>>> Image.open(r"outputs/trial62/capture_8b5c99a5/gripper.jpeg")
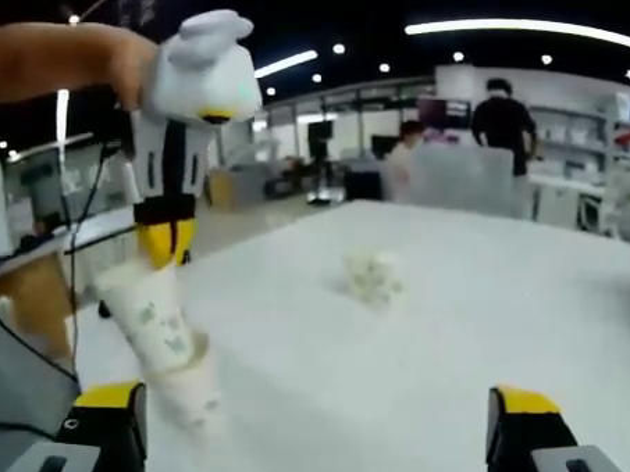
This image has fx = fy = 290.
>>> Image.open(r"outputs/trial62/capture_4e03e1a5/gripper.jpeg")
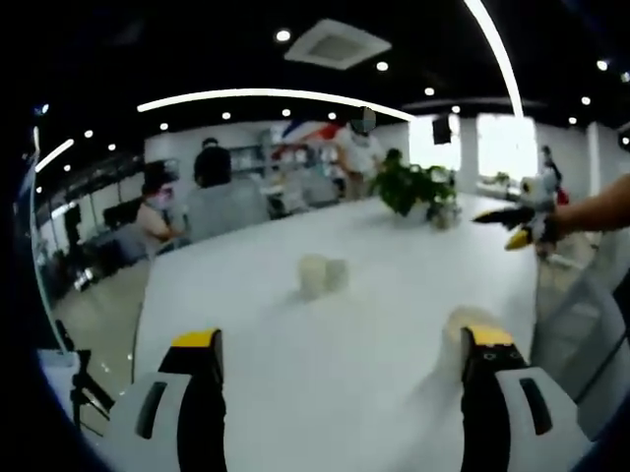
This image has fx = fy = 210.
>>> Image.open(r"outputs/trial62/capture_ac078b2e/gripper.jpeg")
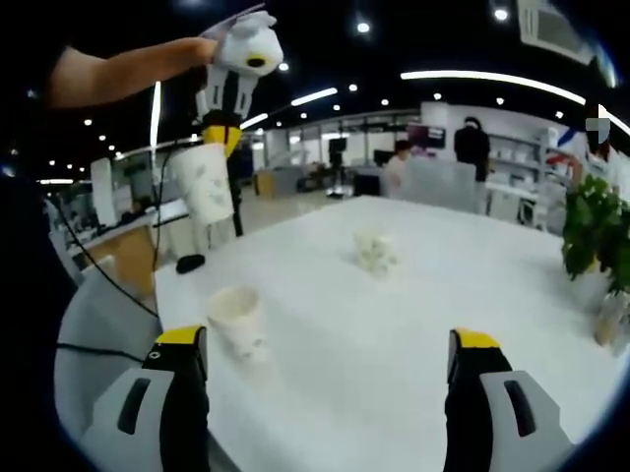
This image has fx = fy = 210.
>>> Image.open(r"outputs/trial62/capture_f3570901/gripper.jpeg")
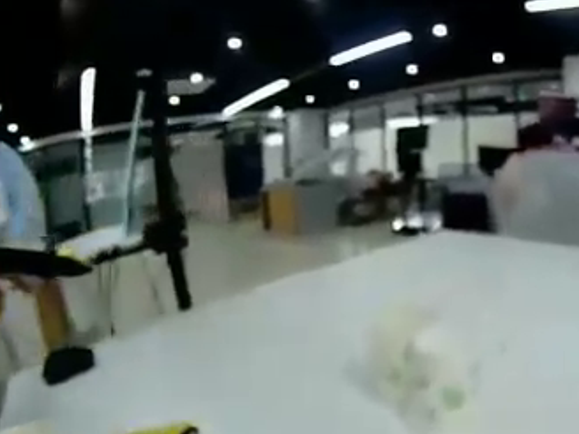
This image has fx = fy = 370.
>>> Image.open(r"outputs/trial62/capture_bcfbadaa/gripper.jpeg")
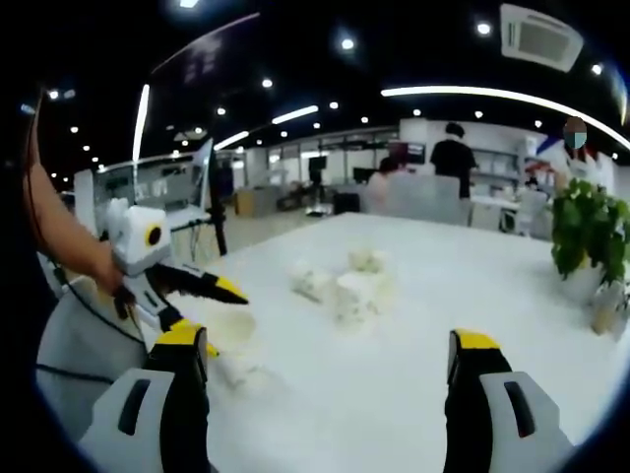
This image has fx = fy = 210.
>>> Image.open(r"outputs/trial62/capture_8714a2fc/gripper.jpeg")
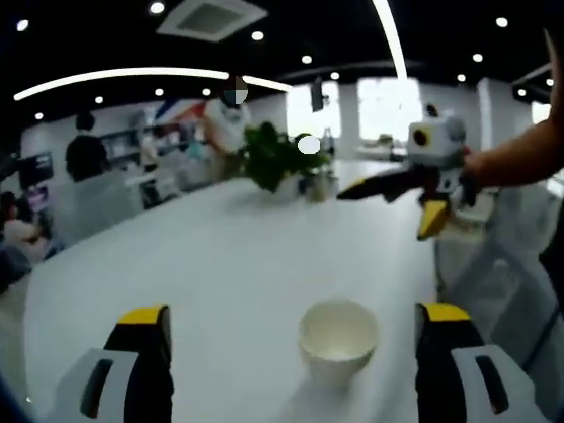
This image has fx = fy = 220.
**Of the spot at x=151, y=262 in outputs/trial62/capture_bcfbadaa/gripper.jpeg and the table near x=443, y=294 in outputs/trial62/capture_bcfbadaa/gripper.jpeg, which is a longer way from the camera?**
The table near x=443, y=294 in outputs/trial62/capture_bcfbadaa/gripper.jpeg.

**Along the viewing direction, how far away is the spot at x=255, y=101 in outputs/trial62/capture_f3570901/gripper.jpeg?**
239.9 in.

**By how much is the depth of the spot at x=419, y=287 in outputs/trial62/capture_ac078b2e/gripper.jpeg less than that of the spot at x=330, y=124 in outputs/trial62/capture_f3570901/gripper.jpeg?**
216.7 in.

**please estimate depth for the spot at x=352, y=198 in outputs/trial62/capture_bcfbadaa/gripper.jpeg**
176.6 in.

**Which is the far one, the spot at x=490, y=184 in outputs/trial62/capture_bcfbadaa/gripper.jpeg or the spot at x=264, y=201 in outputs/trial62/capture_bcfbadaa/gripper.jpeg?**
The spot at x=264, y=201 in outputs/trial62/capture_bcfbadaa/gripper.jpeg.

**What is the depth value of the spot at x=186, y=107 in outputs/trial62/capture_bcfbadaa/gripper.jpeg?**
110.7 in.

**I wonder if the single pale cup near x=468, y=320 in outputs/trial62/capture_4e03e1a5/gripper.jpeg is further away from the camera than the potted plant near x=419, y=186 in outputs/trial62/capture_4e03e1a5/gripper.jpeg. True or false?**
False.

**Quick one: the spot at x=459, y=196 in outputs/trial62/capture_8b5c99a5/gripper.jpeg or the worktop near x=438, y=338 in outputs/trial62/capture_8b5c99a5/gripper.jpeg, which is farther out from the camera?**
The spot at x=459, y=196 in outputs/trial62/capture_8b5c99a5/gripper.jpeg.

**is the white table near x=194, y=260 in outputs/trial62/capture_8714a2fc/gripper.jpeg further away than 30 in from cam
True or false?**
False.

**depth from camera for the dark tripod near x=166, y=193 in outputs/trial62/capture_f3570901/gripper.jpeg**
30.9 in.

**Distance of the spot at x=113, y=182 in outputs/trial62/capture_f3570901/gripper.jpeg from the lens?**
231.1 in.

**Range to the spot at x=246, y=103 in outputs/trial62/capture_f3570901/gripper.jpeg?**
240.3 in.

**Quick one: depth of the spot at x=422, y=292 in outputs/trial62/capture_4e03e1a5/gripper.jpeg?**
17.3 in.

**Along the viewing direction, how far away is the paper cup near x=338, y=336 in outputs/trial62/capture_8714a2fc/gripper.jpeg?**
6.7 in.

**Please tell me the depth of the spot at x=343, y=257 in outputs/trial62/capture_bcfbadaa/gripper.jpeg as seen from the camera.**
24.9 in.

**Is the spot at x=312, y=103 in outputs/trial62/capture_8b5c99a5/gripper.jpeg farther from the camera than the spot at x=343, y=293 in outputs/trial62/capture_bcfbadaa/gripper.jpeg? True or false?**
True.

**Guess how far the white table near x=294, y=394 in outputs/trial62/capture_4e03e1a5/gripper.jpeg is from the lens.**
9.2 in.

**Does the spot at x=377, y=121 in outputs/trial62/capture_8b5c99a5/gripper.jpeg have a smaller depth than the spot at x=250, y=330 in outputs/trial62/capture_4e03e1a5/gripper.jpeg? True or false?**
False.

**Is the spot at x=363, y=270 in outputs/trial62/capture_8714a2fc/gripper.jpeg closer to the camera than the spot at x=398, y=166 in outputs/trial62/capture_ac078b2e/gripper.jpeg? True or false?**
True.

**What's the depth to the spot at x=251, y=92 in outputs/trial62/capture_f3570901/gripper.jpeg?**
236.7 in.

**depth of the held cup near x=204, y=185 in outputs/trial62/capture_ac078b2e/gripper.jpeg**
7.4 in.

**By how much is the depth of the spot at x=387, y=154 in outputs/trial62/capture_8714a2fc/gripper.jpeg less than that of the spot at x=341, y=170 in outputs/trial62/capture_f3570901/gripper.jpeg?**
118.5 in.

